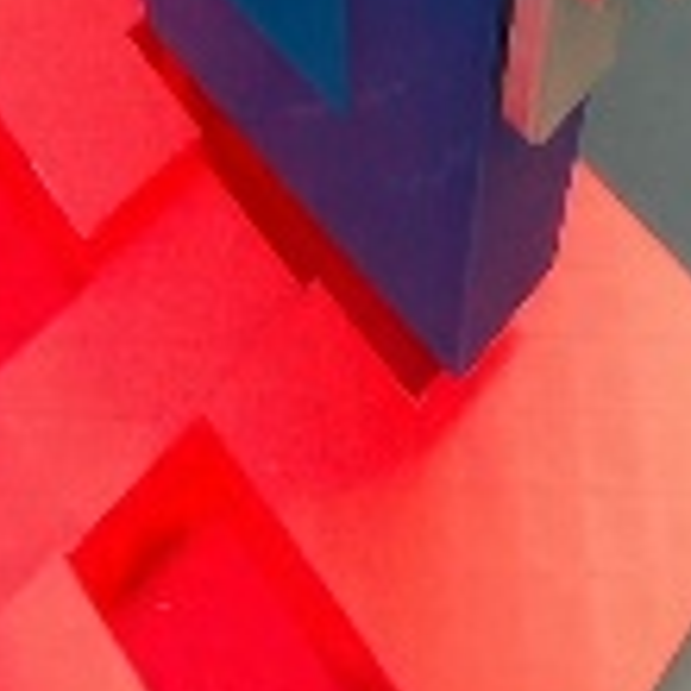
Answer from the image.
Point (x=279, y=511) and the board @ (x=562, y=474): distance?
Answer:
5.9 centimetres.
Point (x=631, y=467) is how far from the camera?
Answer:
20.8 centimetres.
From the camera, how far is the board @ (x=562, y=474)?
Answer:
20.7 centimetres.
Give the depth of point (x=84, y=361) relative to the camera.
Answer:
22.4 centimetres.
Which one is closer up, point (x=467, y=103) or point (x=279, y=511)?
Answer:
Point (x=467, y=103).
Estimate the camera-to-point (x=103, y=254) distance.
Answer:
23.5 centimetres.
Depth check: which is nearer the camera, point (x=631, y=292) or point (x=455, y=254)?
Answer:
Point (x=455, y=254).
